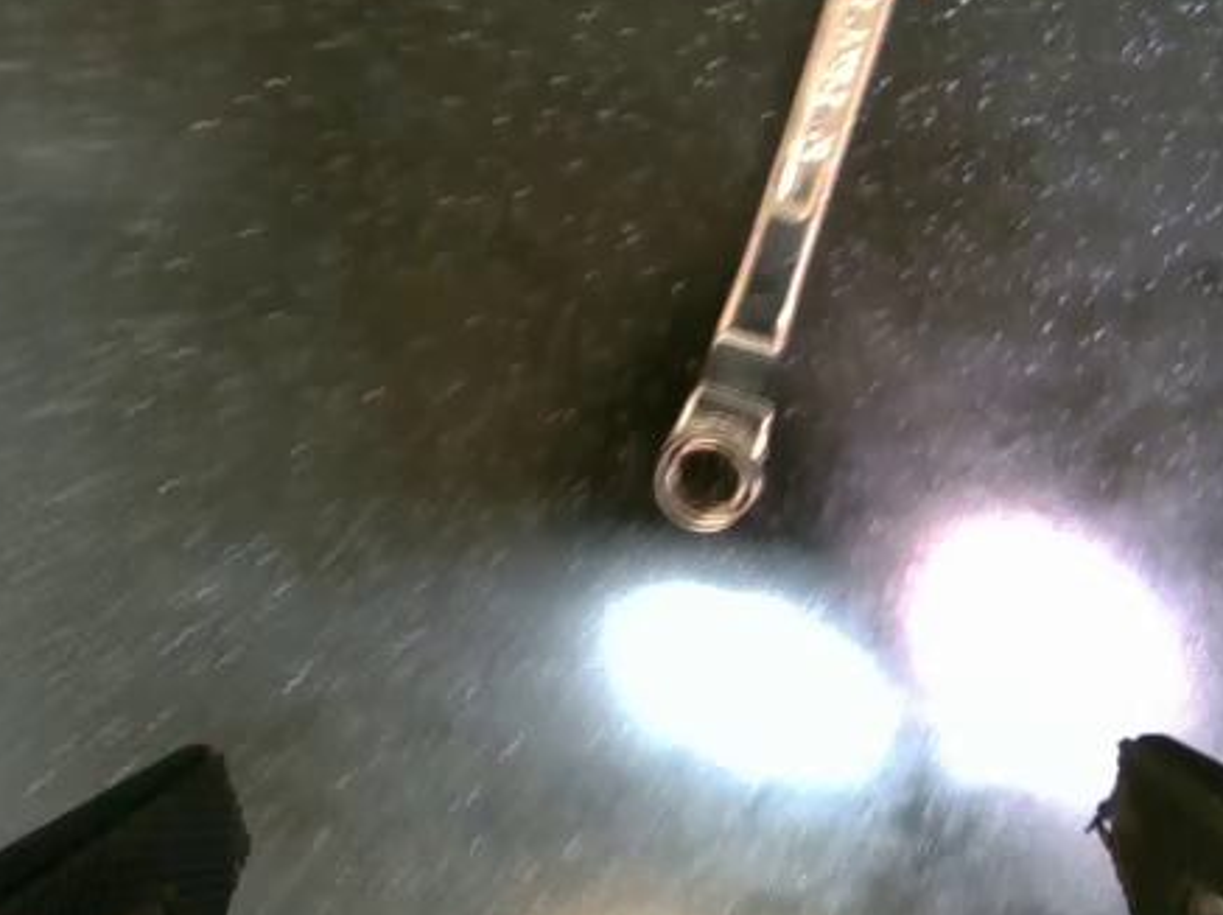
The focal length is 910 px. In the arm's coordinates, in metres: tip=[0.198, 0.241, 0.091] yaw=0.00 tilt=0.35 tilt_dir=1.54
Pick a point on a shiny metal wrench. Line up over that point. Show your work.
Shiny metal wrench: at (712, 460)
Spot straight below the gripper: (678, 592)
Gap right in the picture ≈ 0.007 m
Gap up in the picture ≈ 0.028 m
Picture right, in the arm's axes = (cos(yaw), sin(yaw)) = (cos(0.00), sin(0.00)) = (1.000, 0.000)
Picture up, in the arm's axes = (-sin(yaw), cos(yaw)) = (0.000, 1.000)
Move = gap right × picture right + gap up × picture up = 0.007 × (1.000, 0.000) + 0.028 × (0.000, 1.000) = (0.007, 0.028) m
New position = tip + move = (0.198, 0.241) + (0.007, 0.028) = (0.205, 0.269) m
Distance to move = √(0.007² + 0.028²) = 0.029 m
Lined up already (within 0.02 m)? 0.029 ≥ 0.02, so no
